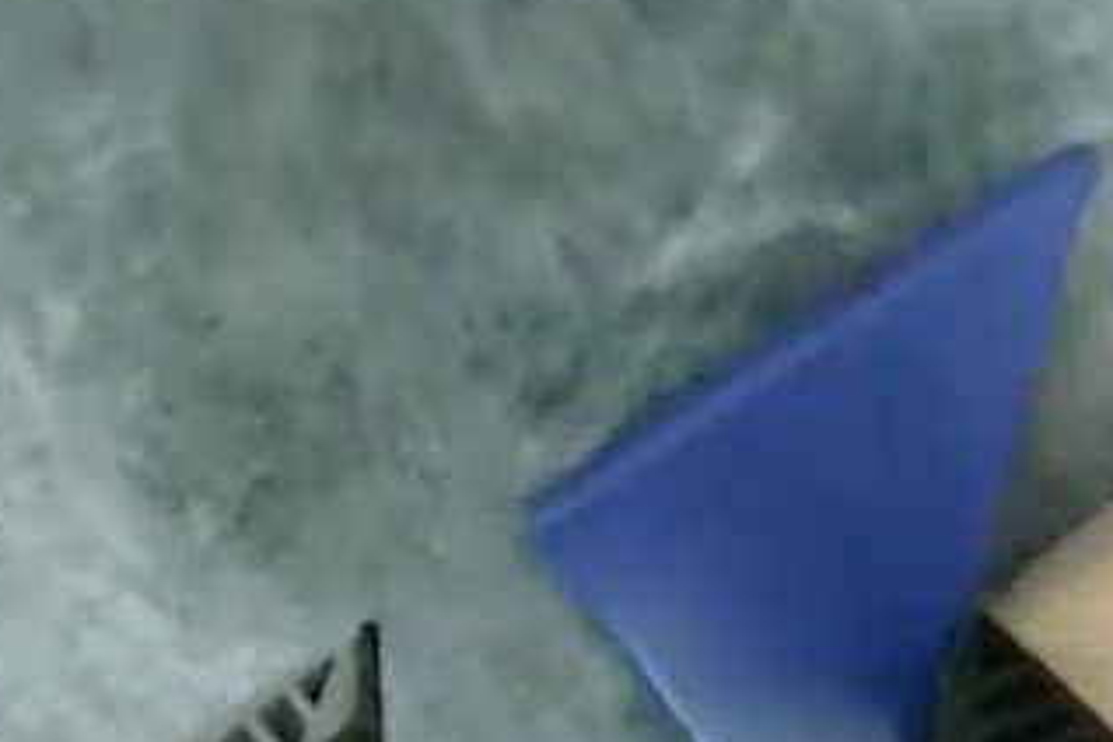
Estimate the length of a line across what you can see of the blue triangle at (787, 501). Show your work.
True span ≈ 3.1 cm
Edges: (602, 448), (982, 558)
Span in pixels = √((982 - 602)² + (558 - 448)²) = 396 px
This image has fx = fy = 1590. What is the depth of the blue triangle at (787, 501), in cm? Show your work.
Depth = focal length · true span / span in pixels = 1590 · 3.1 / 396 = 12.4 cm
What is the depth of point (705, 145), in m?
0.128
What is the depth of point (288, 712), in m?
0.113
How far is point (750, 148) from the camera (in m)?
0.128
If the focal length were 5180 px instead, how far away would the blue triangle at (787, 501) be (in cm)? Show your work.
Depth = focal length · true span / span in pixels = 5180 · 3.1 / 396 = 40.6 cm
